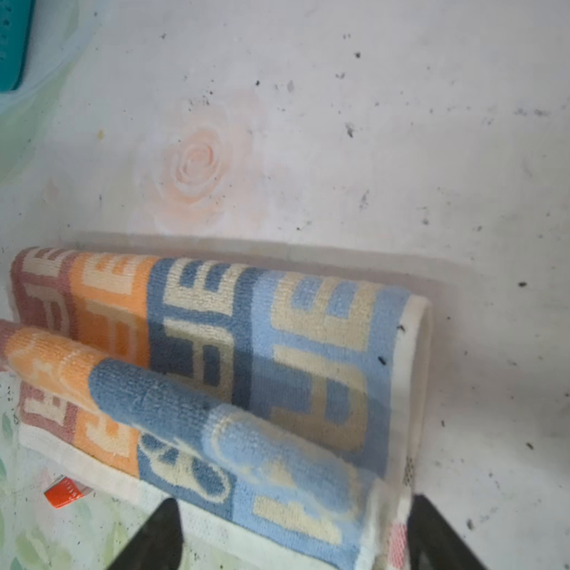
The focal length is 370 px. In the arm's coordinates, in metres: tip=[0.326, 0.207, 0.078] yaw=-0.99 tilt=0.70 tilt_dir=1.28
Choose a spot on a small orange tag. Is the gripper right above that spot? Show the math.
Small orange tag: at (68, 491)
Going straight down, the gripper lands at: (359, 450)
Offset right in the picture ≈ -0.195 m
Offset up in the picture ≈ -0.053 m
Picture right, in the arm's axes = (cos(yaw), sin(yaw)) = (cos(-0.99), sin(-0.99)) = (0.549, -0.836)
Picture up, in the arm's axes = (-sin(yaw), cos(yaw)) = (0.836, 0.549)
Move = offset right × picture right + offset up × picture up = -0.195 × (0.549, -0.836) + (-0.053) × (0.836, 0.549) = (-0.151, 0.134) m
Goal = tip + move = (0.326, 0.207) + (-0.151, 0.134) = (0.175, 0.341) m
Distance to move = √((-0.151)² + 0.134²) = 0.202 m
Lined up (within 0.02 m)? 0.202 ≥ 0.02, so no
